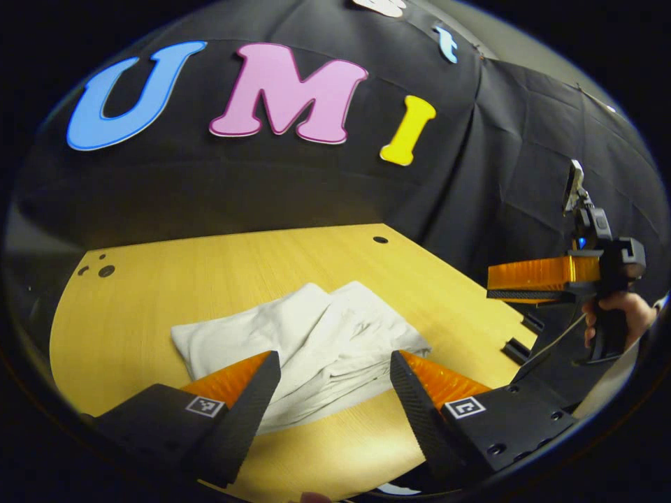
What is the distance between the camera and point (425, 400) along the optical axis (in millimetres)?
73

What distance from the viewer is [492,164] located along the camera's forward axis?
70.9 cm

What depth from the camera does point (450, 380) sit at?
0.086 meters

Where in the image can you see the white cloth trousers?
[303,348]

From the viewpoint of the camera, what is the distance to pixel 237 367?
10.4 centimetres

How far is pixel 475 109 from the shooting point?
1.784 feet

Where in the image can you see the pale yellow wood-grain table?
(170, 279)

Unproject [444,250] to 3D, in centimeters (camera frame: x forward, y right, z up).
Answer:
(87.7, 46.8, 0.7)

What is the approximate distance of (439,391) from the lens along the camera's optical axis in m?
0.078

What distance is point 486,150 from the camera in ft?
2.221

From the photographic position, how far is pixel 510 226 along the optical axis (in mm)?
730

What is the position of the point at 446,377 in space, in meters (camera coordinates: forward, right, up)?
(0.090, 0.059, -0.075)

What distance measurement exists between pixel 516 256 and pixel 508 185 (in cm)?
34.4
